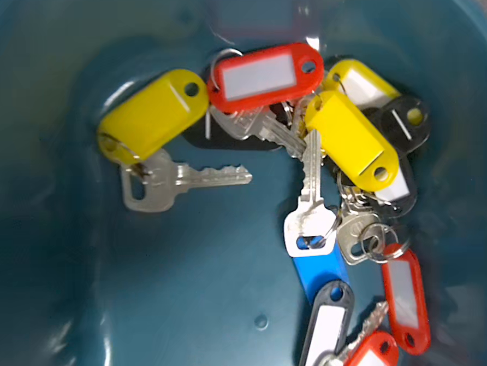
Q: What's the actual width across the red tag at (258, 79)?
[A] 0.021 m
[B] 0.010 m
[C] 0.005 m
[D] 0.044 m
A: A
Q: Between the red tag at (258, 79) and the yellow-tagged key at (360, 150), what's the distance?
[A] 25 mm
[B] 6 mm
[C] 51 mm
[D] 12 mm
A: C
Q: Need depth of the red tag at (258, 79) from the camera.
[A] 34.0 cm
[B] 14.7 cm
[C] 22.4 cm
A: B
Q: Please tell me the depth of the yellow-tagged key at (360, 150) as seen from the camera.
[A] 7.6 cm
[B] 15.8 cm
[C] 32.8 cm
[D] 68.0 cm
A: B
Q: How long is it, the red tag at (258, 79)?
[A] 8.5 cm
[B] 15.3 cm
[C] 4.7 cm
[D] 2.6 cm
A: C
